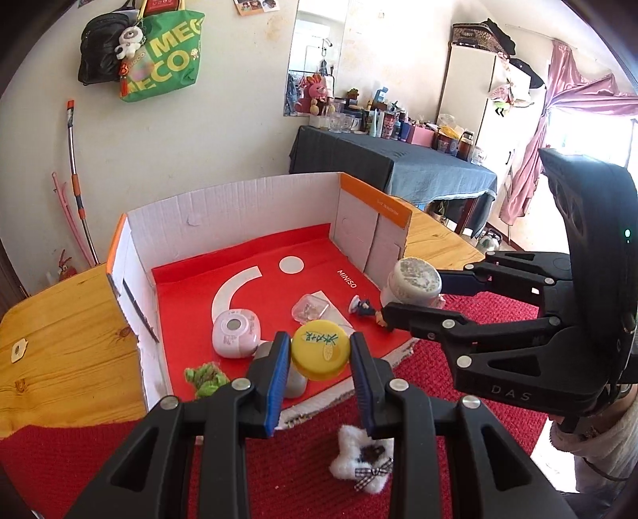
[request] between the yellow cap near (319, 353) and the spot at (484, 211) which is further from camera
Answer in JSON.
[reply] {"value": "spot at (484, 211)"}
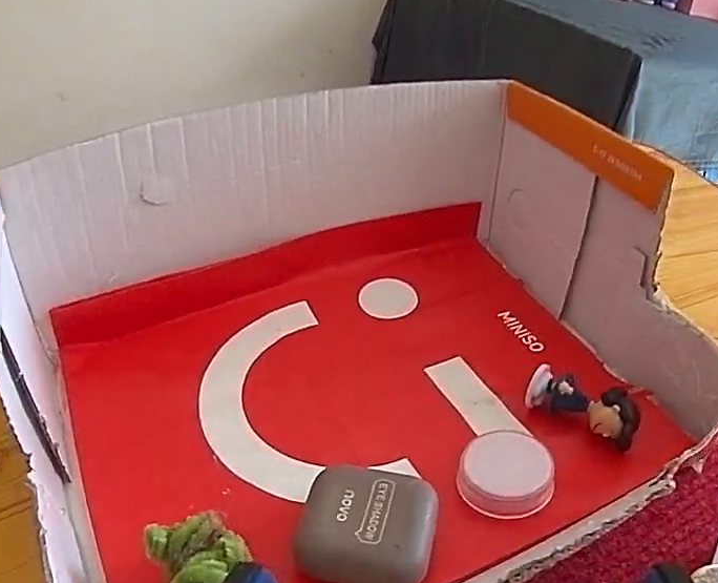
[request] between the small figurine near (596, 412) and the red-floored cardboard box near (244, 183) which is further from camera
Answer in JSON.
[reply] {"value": "red-floored cardboard box"}
